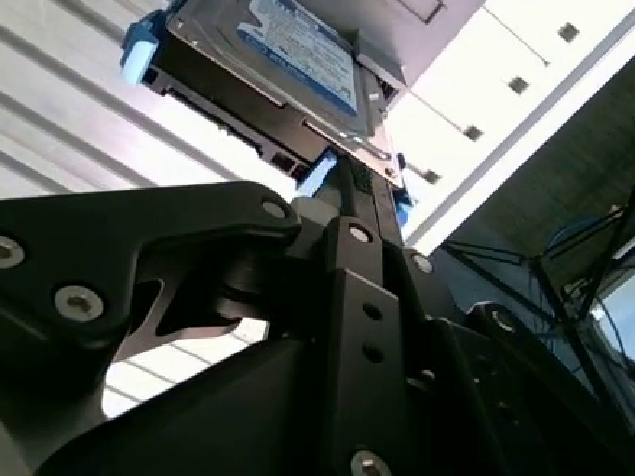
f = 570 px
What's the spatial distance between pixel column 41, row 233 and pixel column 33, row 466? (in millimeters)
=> 32
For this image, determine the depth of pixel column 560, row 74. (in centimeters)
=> 34.7
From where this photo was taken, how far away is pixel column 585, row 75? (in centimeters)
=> 34.7
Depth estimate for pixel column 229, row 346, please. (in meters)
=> 0.475
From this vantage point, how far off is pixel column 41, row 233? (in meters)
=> 0.080
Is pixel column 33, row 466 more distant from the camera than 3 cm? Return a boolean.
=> true
